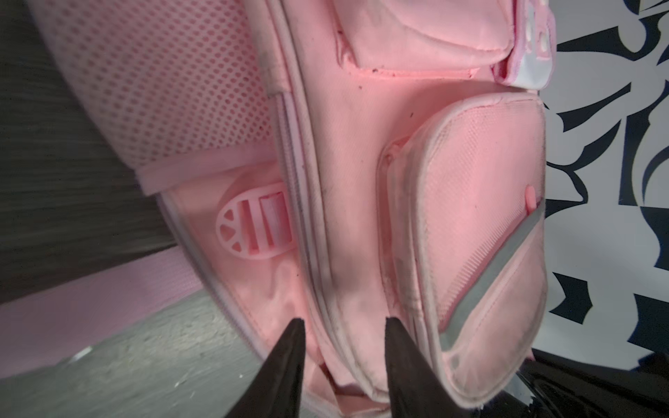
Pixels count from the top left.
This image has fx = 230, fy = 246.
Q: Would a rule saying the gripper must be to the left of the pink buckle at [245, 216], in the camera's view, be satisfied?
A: no
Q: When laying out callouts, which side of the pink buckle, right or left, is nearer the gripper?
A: right
